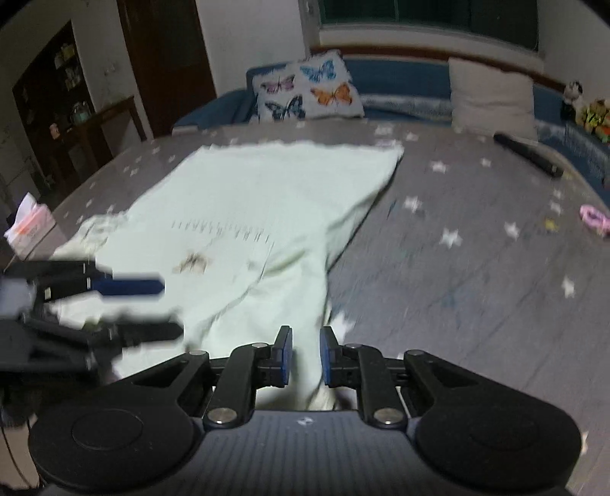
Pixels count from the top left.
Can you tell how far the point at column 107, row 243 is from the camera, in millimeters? around 322 mm
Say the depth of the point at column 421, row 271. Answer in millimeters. around 235 mm
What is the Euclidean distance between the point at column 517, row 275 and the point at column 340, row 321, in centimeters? around 17.8 cm
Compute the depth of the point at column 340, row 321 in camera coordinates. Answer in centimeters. around 21.2 cm
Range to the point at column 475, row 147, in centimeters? around 41.4 cm
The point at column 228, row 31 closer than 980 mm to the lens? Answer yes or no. no
